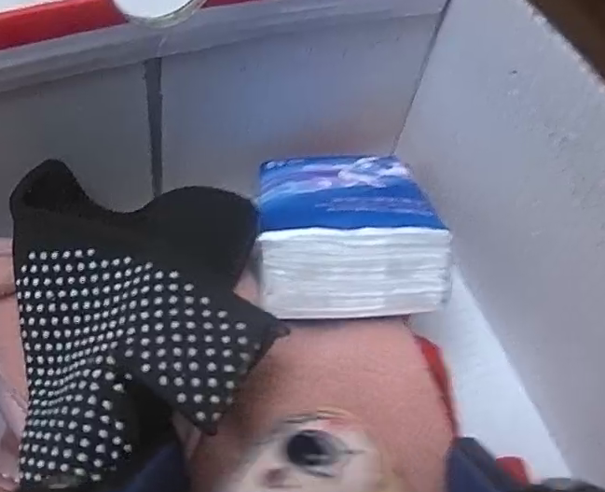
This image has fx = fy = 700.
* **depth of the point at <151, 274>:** 6.3 in
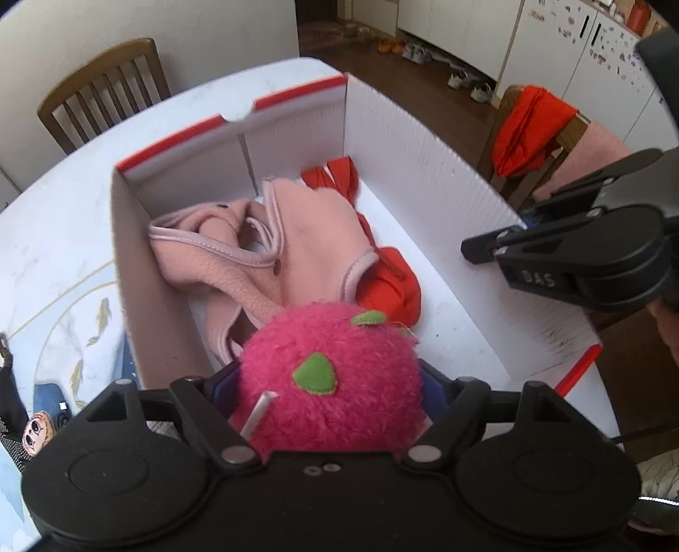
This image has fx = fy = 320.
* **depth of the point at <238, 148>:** 9.3 in
